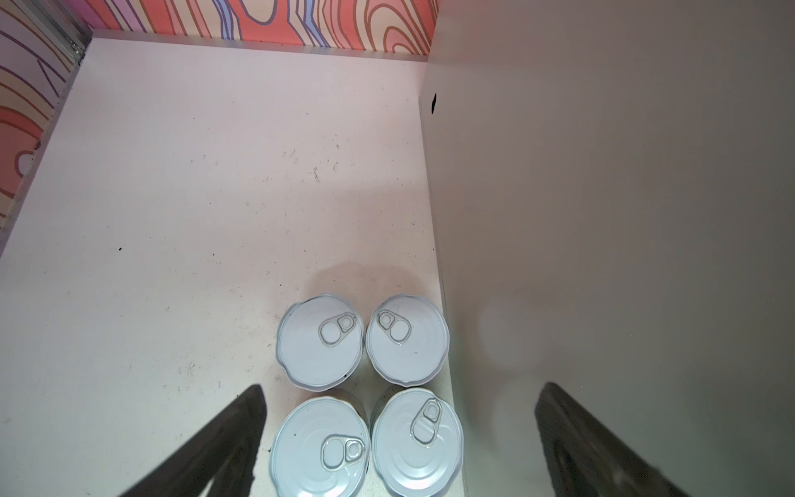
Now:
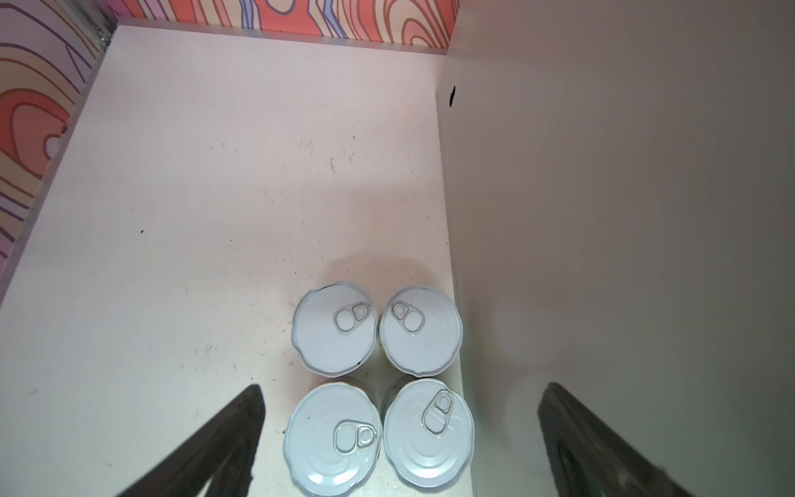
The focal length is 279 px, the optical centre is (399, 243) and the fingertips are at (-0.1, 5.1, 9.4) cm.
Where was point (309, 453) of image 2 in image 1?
[296, 471]
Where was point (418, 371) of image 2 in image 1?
[405, 381]
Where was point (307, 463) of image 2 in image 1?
[294, 482]
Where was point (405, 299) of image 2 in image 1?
[391, 308]
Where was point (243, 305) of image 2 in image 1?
[227, 321]
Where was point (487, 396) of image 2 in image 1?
[476, 403]
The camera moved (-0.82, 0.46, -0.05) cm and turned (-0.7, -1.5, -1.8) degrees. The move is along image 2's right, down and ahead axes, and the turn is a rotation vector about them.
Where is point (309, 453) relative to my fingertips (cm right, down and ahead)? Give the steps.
Match in image 1: (296, 471)
Lens distortion: small
Without the rotation = (296, 471) rotated by (0.7, 1.5, 1.8) degrees = (298, 460)
Parallax in x = 298 − 309 = -11 px
Pixels from centre = 298 − 399 = -101 px
Depth = (focal length × move right − pixels from centre × move ahead) / parallax = (279 × (-0.82) − (-101) × (-0.05)) / (-11) = (-228.78 − 5.05) / (-11) = -233.83 / (-11) = 21.3 cm
Right of the camera ≈ -7.0 cm
Down from the camera ≈ 15.1 cm
Offset = (right, down, depth) − fingertips = (-7.0, 15.1, 21.3) − (-0.1, 5.1, 9.4) = (-6.9, 10.0, 11.9) cm
Between the fingers? no
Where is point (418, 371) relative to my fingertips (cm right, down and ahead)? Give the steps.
Match in image 1: (405, 381)
Lens distortion: small
Without the rotation = (405, 381) rotated by (0.7, 1.5, 1.8) degrees = (408, 377)
Parallax in x = 408 − 418 = -10 px
Pixels from centre = 408 − 399 = 9 px
Depth = (focal length × move right − pixels from centre × move ahead) / parallax = (279 × (-0.82) − 9 × (-0.05)) / (-10) = (-228.78 − (-0.45)) / (-10) = -228.33 / (-10) = 22.8 cm
Right of the camera ≈ 1.5 cm
Down from the camera ≈ 9.8 cm
Offset = (right, down, depth) − fingertips = (1.5, 9.8, 22.8) − (-0.1, 5.1, 9.4) = (1.6, 4.7, 13.4) cm
Between the fingers? no
